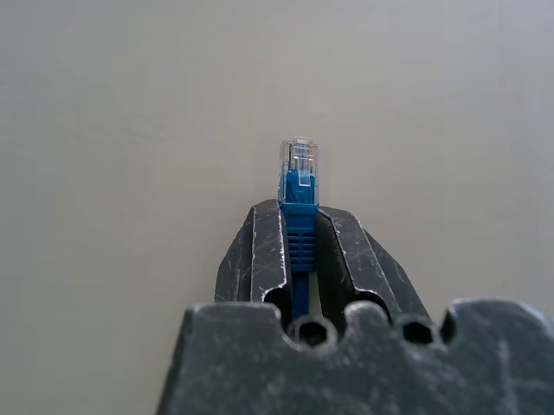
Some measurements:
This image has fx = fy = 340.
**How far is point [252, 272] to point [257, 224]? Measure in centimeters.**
1.8 cm

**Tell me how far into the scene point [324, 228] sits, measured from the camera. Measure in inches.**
3.3 in

